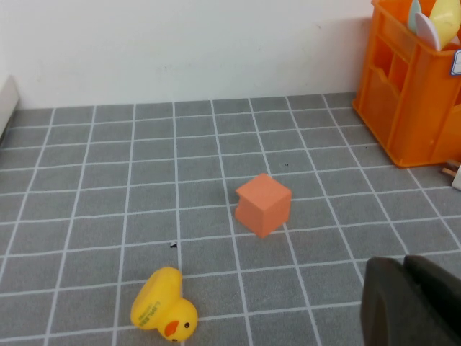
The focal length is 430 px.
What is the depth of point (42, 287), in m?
0.358
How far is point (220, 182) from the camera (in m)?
0.460
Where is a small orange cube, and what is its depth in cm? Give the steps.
Position in the image: (263, 204)
Edge pixels: (240, 187), (285, 222)
Size in pixels = sqrt((285 - 240)^2 + (222 - 187)^2) = 57 px
Physical size: about 5.5 cm
Distance from the camera = focal length * physical size / size in pixels = 430 * 5.5 / 57 = 41.5 cm
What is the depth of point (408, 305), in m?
0.086
